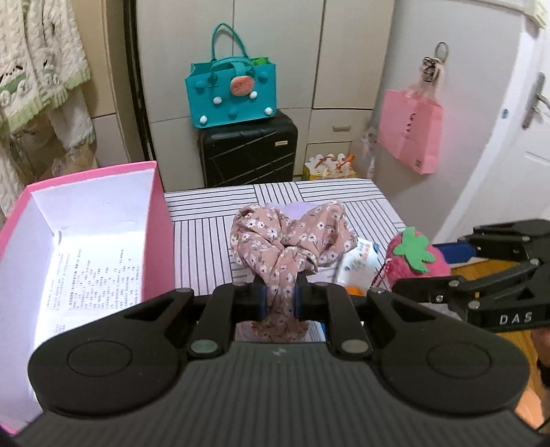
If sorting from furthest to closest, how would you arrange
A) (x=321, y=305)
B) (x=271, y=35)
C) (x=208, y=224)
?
(x=271, y=35) > (x=208, y=224) > (x=321, y=305)

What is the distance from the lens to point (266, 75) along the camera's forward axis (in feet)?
2.477

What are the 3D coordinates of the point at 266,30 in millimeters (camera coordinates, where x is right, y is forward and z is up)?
(-41, 782, 679)

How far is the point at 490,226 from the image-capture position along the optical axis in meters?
0.172

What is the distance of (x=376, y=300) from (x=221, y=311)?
0.057 meters

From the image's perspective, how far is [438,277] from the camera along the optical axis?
142mm

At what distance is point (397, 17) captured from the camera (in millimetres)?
820

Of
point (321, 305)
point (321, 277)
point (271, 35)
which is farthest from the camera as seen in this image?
point (271, 35)

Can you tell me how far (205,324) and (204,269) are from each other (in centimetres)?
23.5

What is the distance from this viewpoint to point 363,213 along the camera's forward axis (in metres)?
0.391

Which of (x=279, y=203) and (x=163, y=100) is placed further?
(x=163, y=100)

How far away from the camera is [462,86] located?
618mm

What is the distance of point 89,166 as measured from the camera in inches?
34.00

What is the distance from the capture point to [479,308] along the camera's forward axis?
97 millimetres

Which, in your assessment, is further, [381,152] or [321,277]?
[381,152]

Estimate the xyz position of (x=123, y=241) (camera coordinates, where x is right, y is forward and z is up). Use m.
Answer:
(-0.209, 0.302, -0.040)

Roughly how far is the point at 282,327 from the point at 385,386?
0.088 metres

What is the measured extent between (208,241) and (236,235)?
17.7 centimetres

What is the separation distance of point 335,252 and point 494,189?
3.184ft

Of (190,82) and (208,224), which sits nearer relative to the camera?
(208,224)

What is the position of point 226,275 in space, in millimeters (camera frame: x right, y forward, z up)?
(-60, 293, -75)

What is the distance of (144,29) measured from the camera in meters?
0.638

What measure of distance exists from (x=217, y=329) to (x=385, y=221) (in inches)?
14.54
